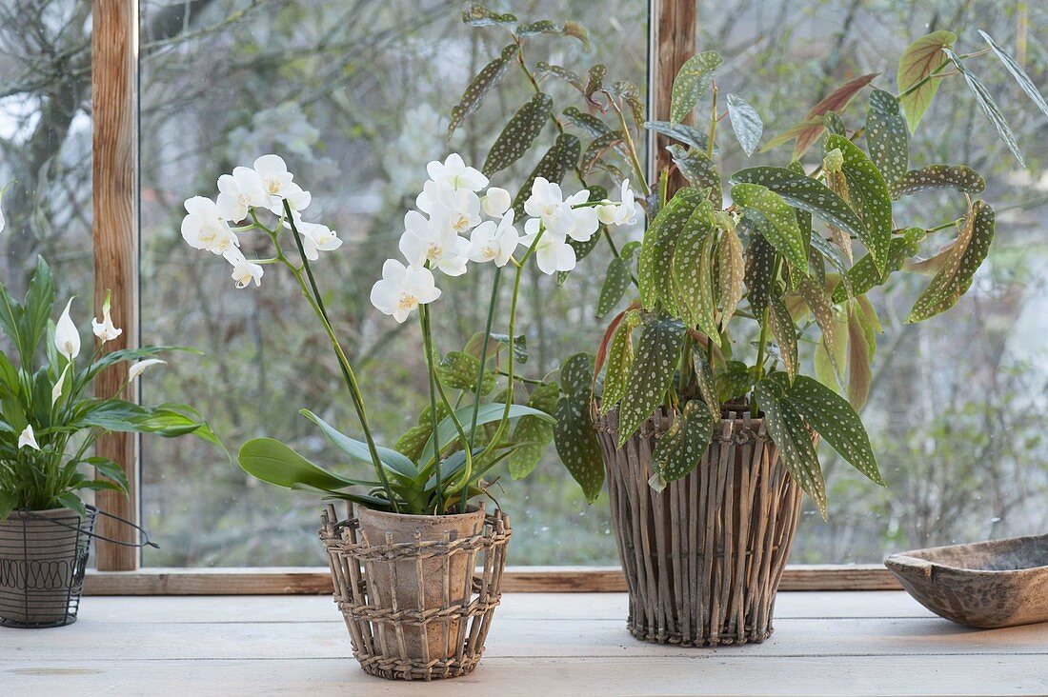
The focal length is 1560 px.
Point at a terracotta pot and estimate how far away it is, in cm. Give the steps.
Position in the image: (415, 568)
Edges: (416, 516), (428, 659)
Span in the image = sqrt((428 - 416)^2 + (659 - 516)^2) = 144 px
True span: about 13.9 cm
Depth = focal length * true span / span in the image = 1560 * 13.9 / 144 = 150.6 cm
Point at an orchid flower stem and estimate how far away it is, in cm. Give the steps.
Position in the image: (341, 357)
Edges: (284, 202), (397, 512)
Span in the image = sqrt((397 - 284)^2 + (512 - 202)^2) = 330 px
True span: about 32.0 cm
Depth = focal length * true span / span in the image = 1560 * 32.0 / 330 = 151.3 cm
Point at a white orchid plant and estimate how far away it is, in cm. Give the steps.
Position in the image: (401, 291)
Edges: (275, 156), (490, 480)
Span in the image = sqrt((490 - 275)^2 + (480 - 156)^2) = 389 px
True span: about 37.7 cm
Depth = focal length * true span / span in the image = 1560 * 37.7 / 389 = 151.2 cm
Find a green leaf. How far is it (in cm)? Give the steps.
Position in the image: (867, 196)
Edges: (841, 135), (887, 263)
Span in the image = sqrt((887 - 841)^2 + (263 - 135)^2) = 136 px
True span: about 13.2 cm
Depth = focal length * true span / span in the image = 1560 * 13.2 / 136 = 151.4 cm
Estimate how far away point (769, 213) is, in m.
1.45
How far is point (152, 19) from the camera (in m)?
1.96
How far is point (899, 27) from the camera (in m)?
2.01
